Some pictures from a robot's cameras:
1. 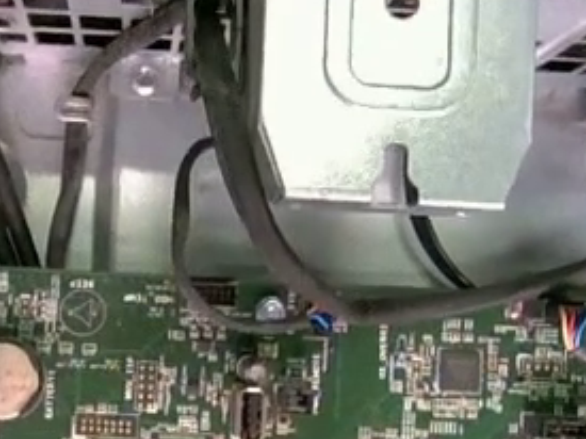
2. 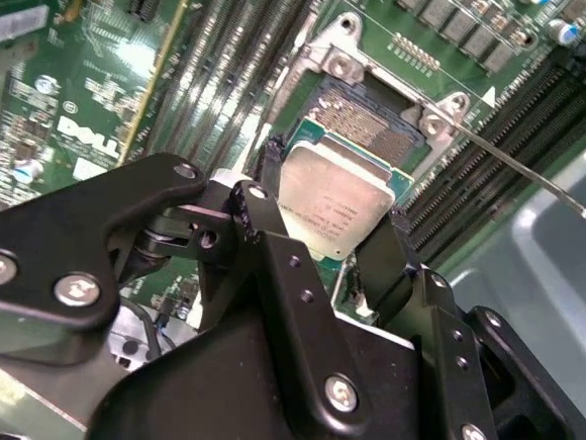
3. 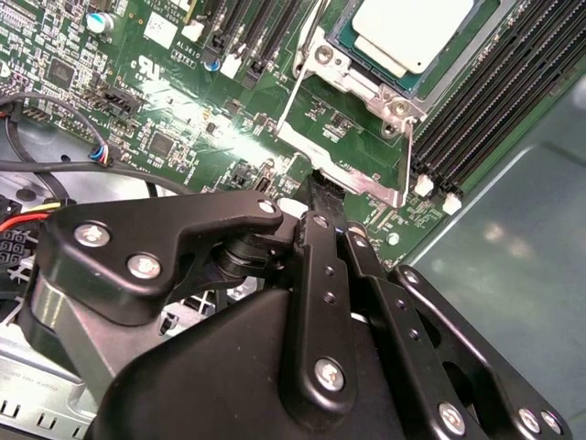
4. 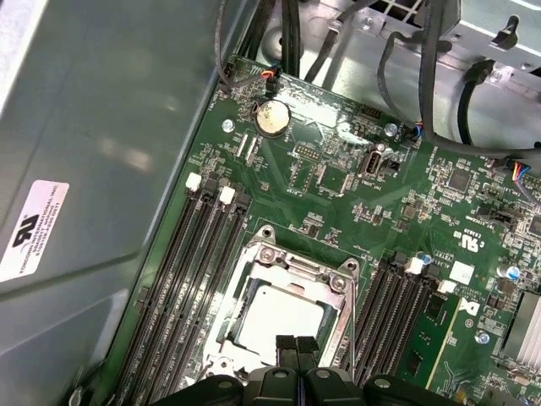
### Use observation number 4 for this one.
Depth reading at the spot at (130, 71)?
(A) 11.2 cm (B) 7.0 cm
(A) 11.2 cm

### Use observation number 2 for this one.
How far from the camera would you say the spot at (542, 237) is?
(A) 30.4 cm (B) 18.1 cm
(B) 18.1 cm

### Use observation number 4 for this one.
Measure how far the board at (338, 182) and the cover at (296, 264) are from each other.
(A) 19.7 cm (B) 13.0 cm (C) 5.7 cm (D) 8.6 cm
(C) 5.7 cm

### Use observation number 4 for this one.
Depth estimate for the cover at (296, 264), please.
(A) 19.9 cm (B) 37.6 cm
(A) 19.9 cm

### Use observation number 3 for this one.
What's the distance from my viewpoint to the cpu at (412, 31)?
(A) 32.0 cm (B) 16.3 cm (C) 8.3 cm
(B) 16.3 cm

